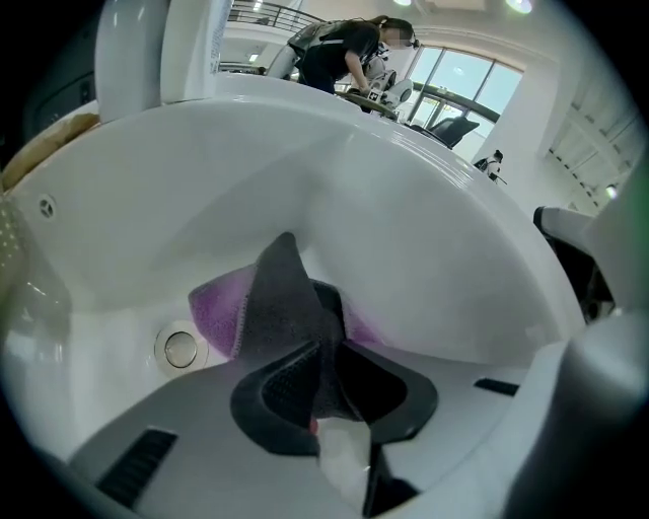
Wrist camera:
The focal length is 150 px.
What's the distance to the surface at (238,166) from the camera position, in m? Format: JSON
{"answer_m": 0.10}
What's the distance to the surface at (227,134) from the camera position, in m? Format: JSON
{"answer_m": 0.08}
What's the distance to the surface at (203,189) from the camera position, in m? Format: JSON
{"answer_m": 0.09}
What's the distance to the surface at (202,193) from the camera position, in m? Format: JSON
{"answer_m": 0.09}
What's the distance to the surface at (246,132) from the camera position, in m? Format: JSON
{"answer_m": 0.08}
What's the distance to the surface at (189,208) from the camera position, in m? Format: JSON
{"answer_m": 0.09}
